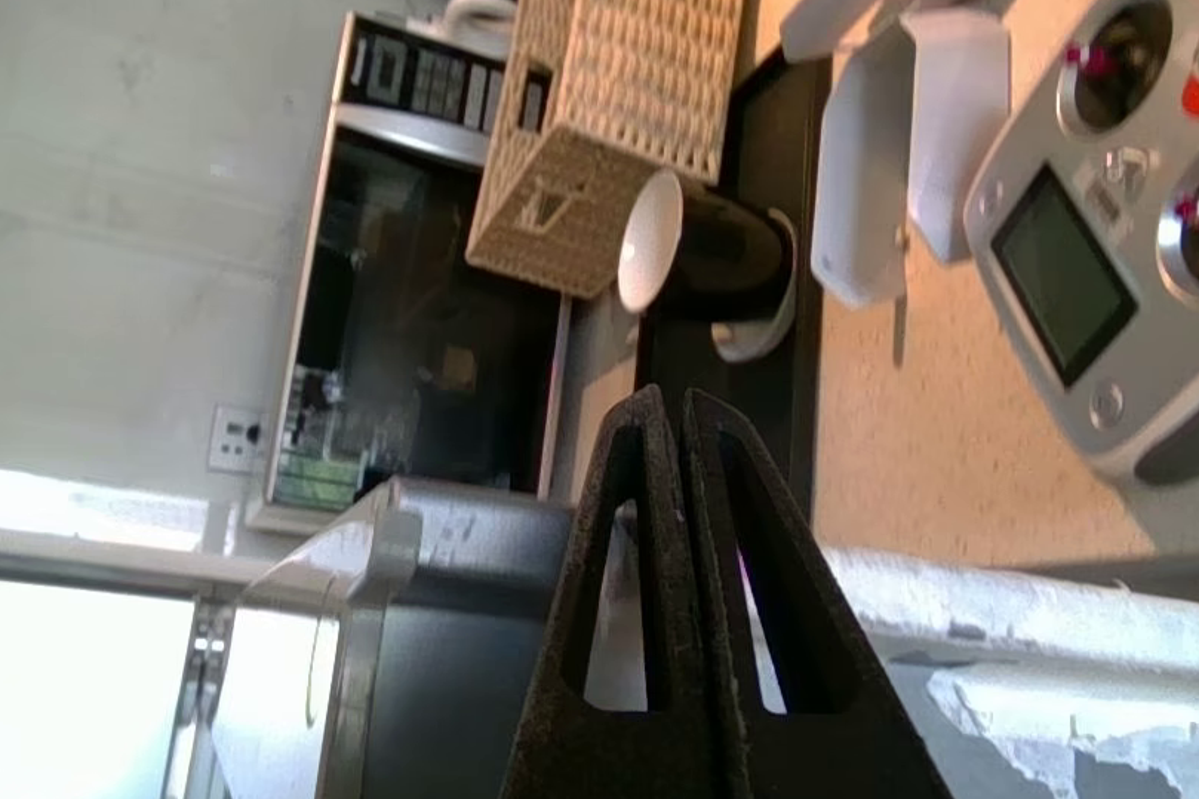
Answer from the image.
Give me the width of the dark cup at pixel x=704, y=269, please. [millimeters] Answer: 81 mm
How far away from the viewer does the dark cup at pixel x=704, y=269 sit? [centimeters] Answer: 60.5 cm
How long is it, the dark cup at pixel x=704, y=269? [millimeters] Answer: 114 mm
